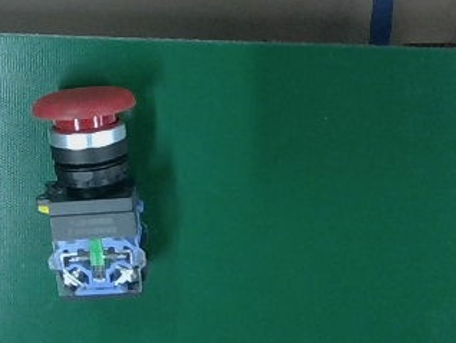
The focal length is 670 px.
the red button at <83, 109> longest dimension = 1.4 inches
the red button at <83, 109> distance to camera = 9.6 inches
